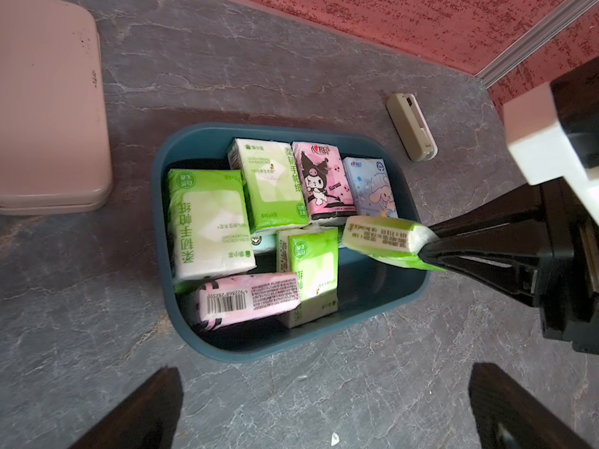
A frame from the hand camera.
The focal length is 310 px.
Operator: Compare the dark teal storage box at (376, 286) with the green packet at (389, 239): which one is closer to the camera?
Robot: the green packet
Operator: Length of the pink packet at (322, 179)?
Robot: around 7.5 cm
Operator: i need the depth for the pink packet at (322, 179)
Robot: around 28.0 cm
